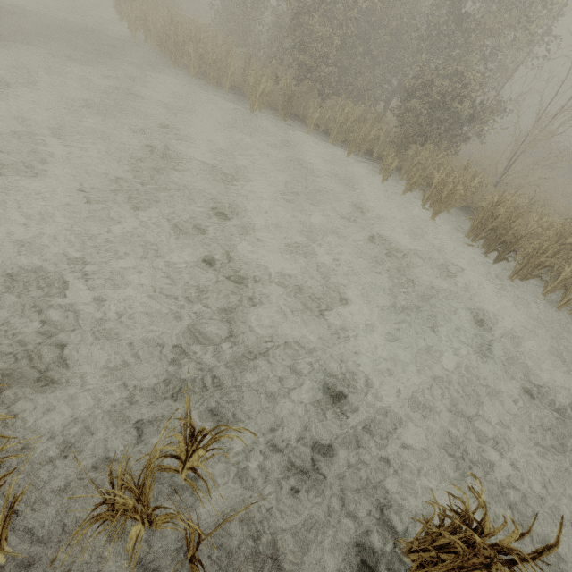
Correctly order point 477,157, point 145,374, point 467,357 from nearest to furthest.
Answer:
point 145,374, point 467,357, point 477,157

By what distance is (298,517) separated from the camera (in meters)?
3.37

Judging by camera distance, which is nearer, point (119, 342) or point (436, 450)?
point (119, 342)

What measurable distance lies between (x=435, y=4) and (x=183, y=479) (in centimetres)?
1951

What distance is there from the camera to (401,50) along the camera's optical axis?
15.3 meters

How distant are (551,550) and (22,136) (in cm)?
1137

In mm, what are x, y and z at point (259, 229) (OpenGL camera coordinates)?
(-681, 1466, -7387)

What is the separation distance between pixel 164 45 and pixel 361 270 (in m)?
17.5

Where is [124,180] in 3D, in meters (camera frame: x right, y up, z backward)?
(-4.01, 2.61, -7.10)

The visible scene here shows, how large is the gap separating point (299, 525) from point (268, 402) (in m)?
1.46

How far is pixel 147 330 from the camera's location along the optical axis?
14.7 feet

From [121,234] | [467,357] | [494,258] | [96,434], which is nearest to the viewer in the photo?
[96,434]

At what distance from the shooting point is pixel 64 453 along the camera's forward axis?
314cm

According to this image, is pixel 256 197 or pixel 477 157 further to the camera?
pixel 477 157

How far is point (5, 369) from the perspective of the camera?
139 inches

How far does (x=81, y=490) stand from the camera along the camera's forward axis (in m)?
2.97

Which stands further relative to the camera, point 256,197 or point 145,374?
point 256,197

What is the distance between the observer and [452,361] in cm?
603

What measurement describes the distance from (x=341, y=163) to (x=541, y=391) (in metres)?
10.7

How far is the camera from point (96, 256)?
17.0 feet

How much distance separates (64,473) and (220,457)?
5.32 ft

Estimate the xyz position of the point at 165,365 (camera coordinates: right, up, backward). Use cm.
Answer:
(-175, -116, -416)

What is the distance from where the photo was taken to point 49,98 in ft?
29.1
